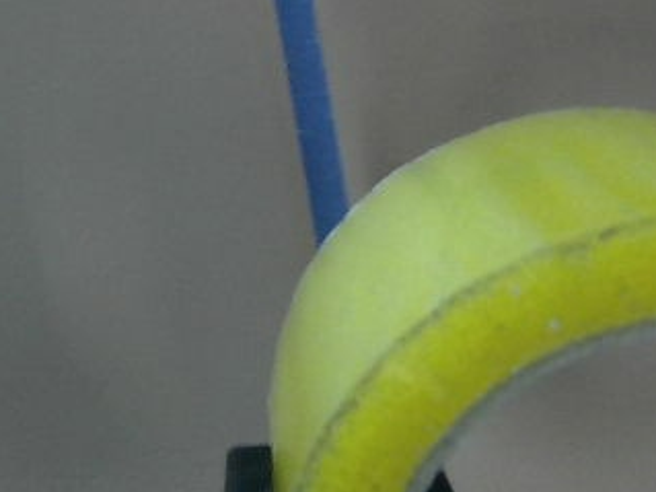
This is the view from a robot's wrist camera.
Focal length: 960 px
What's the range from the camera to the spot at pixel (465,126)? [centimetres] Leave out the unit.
24.7
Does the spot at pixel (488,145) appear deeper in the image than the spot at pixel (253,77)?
No
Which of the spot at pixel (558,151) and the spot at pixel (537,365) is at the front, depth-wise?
spot at pixel (537,365)
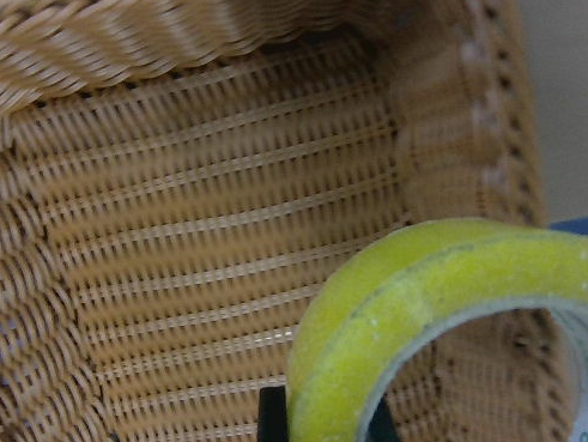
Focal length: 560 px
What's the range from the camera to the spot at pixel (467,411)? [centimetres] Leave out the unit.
27.5
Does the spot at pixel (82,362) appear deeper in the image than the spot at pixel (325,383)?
Yes
